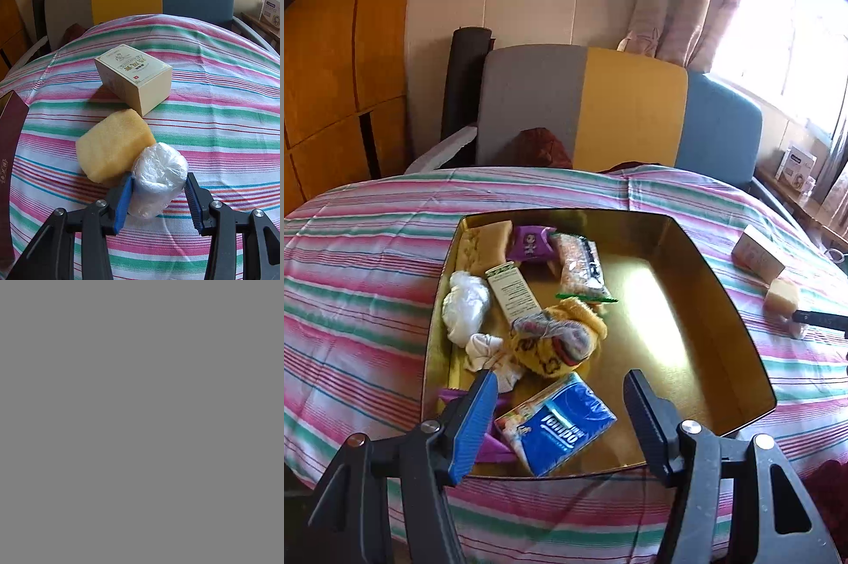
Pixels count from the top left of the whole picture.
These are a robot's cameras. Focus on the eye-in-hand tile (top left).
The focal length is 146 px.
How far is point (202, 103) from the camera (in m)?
0.187
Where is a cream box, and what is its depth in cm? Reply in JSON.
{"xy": [135, 76], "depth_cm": 14.2}
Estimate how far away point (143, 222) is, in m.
0.119
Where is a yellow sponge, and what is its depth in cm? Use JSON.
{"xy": [114, 144], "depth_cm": 11.1}
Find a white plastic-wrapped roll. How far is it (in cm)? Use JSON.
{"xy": [159, 174], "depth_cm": 10.8}
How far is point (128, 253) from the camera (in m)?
0.103
